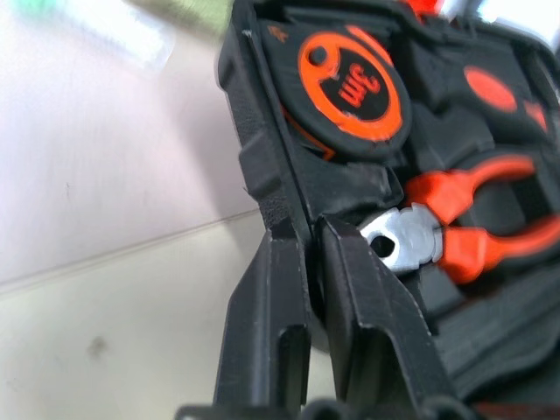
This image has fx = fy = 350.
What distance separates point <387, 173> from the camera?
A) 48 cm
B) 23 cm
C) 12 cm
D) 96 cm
C
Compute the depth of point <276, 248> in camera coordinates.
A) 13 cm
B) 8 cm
B
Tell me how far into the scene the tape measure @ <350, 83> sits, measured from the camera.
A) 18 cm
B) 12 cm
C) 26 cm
B
